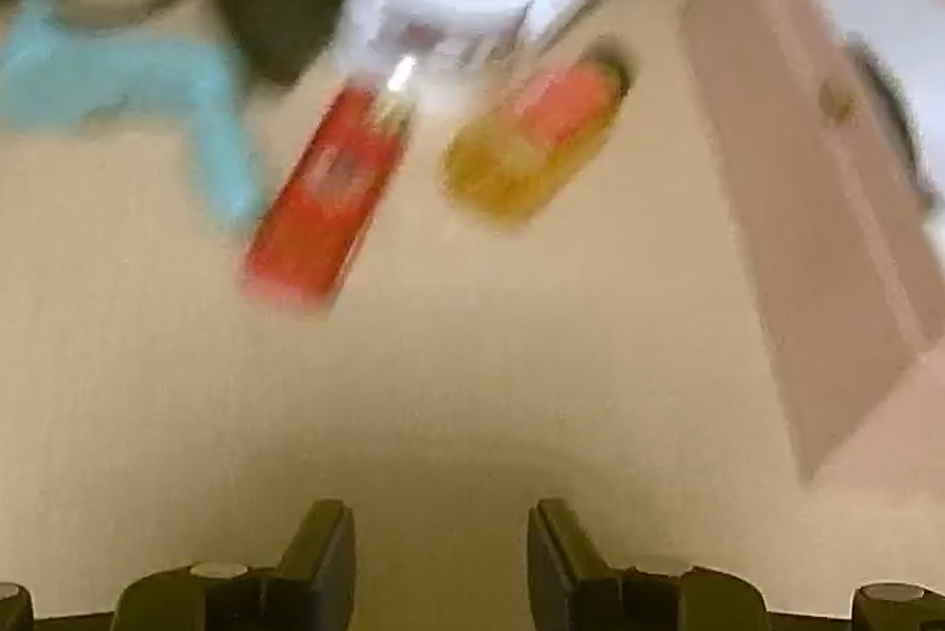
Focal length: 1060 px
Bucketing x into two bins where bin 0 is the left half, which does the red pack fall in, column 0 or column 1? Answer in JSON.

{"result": "column 0"}

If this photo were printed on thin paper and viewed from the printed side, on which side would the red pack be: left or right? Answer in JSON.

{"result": "left"}

